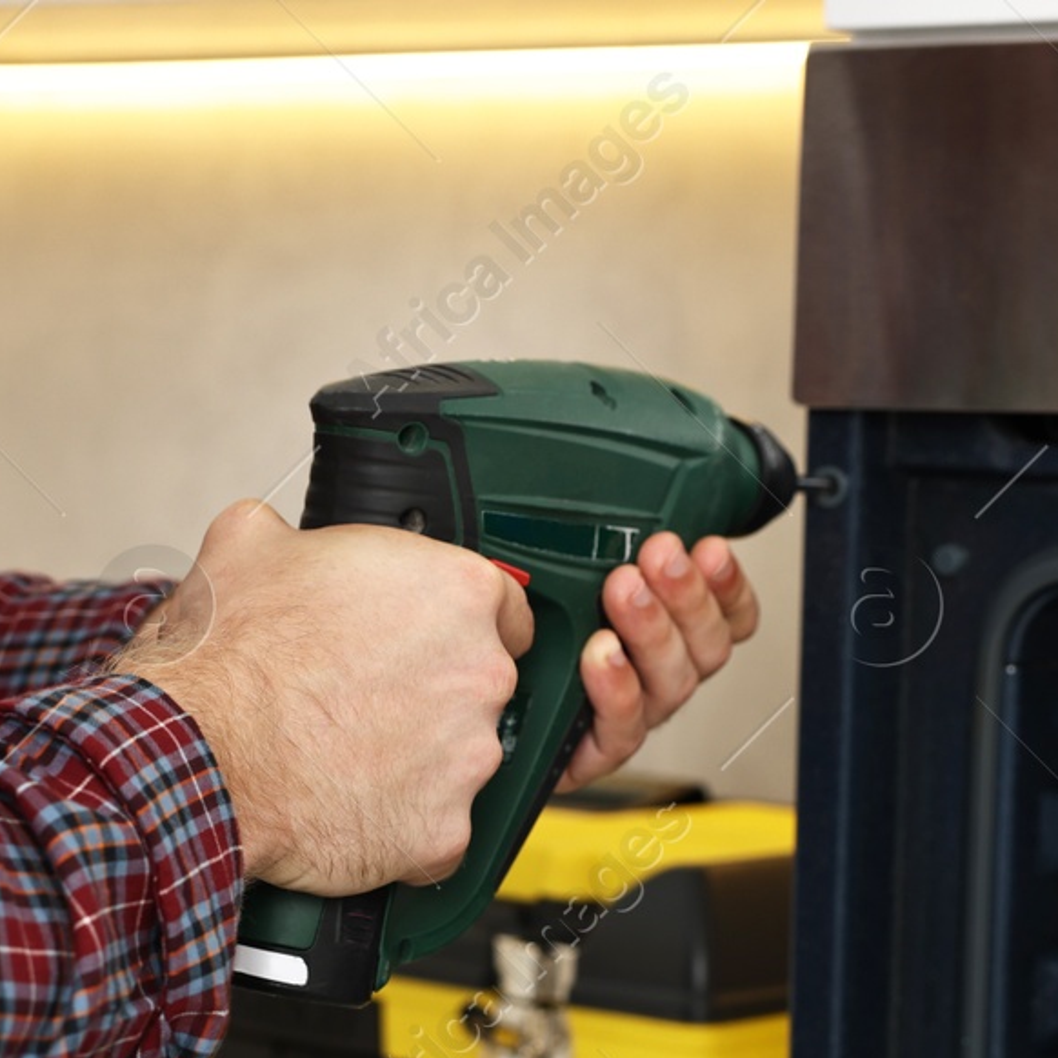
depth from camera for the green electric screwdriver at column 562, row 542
Somewhere near 1.2 metres.
